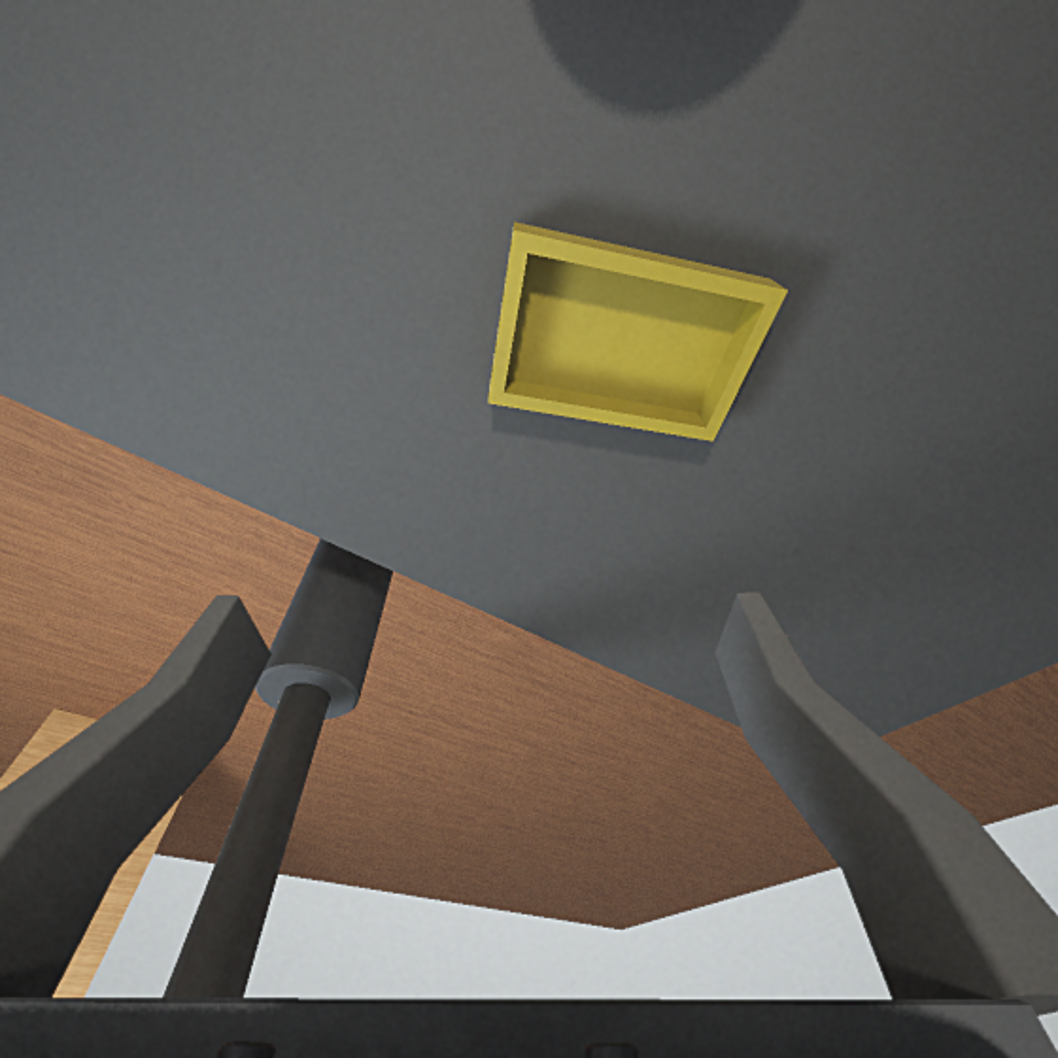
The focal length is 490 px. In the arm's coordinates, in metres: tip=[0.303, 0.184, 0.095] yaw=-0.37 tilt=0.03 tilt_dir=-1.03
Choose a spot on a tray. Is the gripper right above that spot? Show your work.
Tray: at (626, 333)
Where the gripper would land: (504, 348)
Error right in the image: about 0.063 m
Error up in the image: about 0.000 m
Image right, in the arm's axes = (cos(yaw), sin(yaw)) = (cos(-0.37), sin(-0.37)) = (0.932, -0.362)
Image up, in the arm's axes = (-sin(yaw), cos(yaw)) = (0.362, 0.932)
Move = error right * image right + error up * image up = 0.063 * (0.932, -0.362) + 0.000 * (0.362, 0.932) = (0.059, -0.023) m
New position = tip + move = (0.303, 0.184) + (0.059, -0.023) = (0.362, 0.161) m
Distance to move = sqrt(0.059^2 + (-0.023)^2) = 0.063 m
Lined up (within 0.02 m)? 0.063 >= 0.02, so no
